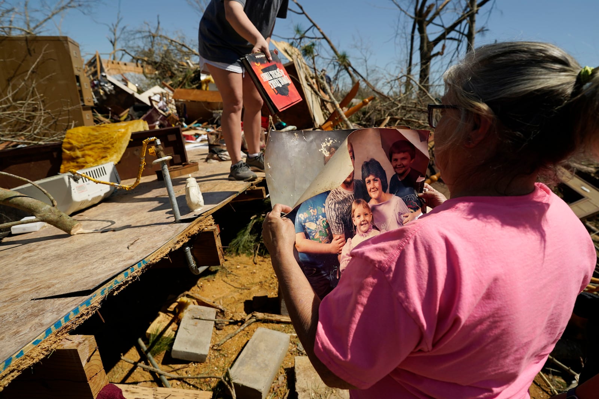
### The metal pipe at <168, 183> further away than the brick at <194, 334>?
No.

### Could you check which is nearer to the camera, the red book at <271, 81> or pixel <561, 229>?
Pixel <561, 229>.

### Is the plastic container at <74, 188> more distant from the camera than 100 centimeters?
Yes.

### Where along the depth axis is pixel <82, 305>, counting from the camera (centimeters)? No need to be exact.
Around 127 centimeters.

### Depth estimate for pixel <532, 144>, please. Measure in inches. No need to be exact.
Around 34 inches.

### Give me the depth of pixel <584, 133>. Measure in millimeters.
Around 834 millimeters.

